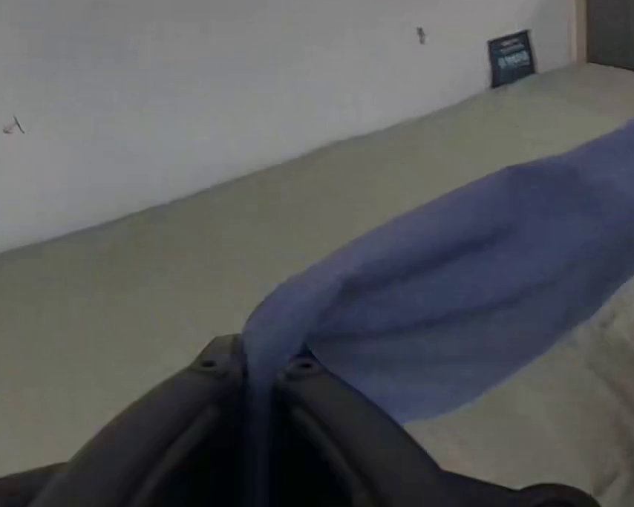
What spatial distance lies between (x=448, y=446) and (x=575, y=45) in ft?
4.185

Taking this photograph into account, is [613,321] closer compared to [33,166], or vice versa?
[613,321]

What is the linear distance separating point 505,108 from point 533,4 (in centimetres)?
41.6

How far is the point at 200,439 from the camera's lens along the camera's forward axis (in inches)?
3.15

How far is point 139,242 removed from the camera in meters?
0.761

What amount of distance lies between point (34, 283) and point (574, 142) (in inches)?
42.94

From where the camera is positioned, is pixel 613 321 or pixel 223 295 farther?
pixel 223 295

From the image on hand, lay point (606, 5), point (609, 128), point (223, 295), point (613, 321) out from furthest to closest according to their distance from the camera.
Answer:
point (606, 5) → point (609, 128) → point (223, 295) → point (613, 321)

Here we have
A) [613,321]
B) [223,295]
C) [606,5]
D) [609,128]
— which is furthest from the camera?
[606,5]

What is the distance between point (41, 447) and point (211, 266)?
376 millimetres

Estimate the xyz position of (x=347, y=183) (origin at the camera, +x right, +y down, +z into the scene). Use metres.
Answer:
(0.058, -0.131, 0.796)

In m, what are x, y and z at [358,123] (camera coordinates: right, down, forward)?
(0.105, -0.311, 0.986)

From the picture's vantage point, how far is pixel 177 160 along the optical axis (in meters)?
0.884

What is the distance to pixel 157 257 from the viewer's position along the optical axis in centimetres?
71.2

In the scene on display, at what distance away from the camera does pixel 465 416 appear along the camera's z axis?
399 millimetres

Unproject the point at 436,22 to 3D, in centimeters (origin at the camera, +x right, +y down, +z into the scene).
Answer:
(31.5, -55.5, 91.6)

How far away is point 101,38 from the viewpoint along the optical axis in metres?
0.683

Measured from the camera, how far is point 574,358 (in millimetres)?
414

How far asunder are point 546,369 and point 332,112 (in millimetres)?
735

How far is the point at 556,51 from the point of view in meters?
1.094

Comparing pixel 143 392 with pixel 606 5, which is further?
pixel 606 5

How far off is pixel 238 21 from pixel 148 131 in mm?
308

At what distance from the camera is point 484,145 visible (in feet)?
2.622
